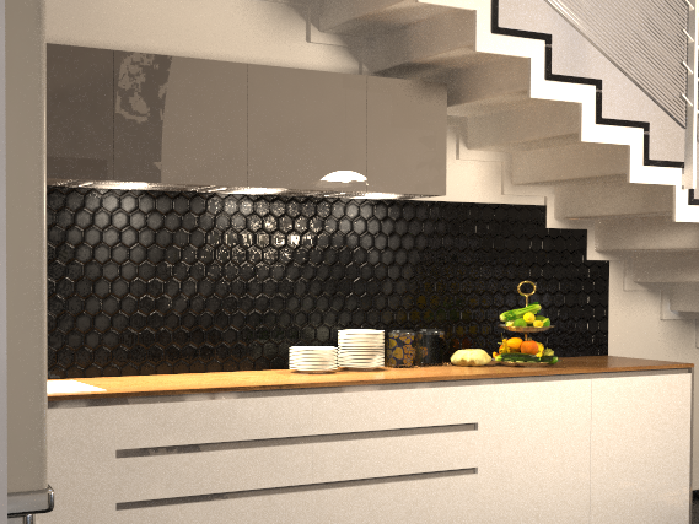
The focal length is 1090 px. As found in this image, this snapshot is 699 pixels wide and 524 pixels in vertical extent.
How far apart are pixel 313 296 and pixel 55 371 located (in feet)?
4.28

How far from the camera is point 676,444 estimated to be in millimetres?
5642

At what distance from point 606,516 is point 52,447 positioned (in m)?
2.82

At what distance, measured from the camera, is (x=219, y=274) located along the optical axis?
4.95 m

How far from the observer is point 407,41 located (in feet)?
16.8

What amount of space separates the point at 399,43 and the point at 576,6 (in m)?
0.82

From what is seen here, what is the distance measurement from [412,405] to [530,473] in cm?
76

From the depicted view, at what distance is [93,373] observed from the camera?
182 inches

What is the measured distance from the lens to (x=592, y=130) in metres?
4.96

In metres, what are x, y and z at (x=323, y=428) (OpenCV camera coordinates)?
(-0.11, 0.70, 4.55)

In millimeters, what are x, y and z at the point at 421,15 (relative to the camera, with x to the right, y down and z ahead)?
(316, -1093, 4921)

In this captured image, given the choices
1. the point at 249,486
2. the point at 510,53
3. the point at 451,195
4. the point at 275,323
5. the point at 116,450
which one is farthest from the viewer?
the point at 451,195

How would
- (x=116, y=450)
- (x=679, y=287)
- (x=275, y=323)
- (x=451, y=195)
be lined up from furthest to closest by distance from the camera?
(x=679, y=287) → (x=451, y=195) → (x=275, y=323) → (x=116, y=450)

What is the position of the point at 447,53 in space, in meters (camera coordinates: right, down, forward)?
(0.43, -0.92, 4.92)

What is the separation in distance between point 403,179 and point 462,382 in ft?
3.18

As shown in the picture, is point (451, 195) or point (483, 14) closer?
point (483, 14)

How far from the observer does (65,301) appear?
457 centimetres

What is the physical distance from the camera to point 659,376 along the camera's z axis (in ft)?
18.3

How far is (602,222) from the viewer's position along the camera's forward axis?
240 inches

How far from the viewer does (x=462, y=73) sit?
207 inches

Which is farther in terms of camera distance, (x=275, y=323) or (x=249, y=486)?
(x=275, y=323)

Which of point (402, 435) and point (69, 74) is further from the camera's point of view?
point (402, 435)

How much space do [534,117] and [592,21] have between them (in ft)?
1.81
